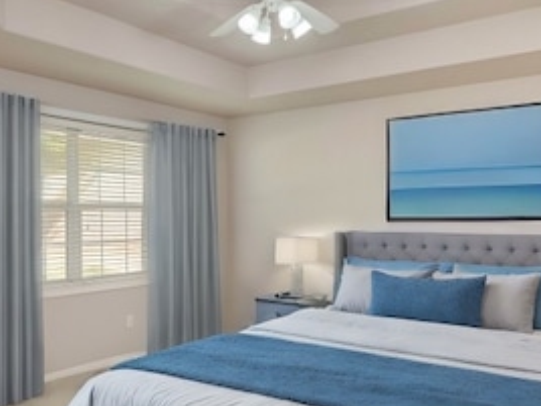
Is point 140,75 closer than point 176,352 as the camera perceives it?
No

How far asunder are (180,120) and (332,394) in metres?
3.86

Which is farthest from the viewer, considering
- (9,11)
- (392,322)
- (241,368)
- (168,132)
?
(168,132)

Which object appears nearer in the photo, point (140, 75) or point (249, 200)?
point (140, 75)

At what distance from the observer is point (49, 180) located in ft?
15.2

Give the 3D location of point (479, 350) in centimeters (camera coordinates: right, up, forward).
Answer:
(112, -81, 338)

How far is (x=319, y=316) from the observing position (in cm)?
432

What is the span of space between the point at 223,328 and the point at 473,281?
2806 mm

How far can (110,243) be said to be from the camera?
5123 mm

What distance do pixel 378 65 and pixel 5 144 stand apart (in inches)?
113

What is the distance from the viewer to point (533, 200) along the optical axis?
15.7ft

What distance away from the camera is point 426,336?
3711mm

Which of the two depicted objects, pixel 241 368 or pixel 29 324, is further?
pixel 29 324

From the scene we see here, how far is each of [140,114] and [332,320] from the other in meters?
2.57

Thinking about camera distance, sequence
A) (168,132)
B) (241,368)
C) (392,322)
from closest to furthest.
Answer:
1. (241,368)
2. (392,322)
3. (168,132)

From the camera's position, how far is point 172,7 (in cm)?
399

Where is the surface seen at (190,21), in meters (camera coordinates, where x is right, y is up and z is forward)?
(-0.59, 1.28, 4.29)

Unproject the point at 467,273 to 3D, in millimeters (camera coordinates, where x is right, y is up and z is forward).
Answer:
(1393, -524, 4498)

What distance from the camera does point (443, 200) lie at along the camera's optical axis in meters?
5.10

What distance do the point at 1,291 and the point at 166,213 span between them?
1.77 m

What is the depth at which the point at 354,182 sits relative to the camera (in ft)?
18.2

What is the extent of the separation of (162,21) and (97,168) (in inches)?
57.6

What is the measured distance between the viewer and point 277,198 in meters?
6.01
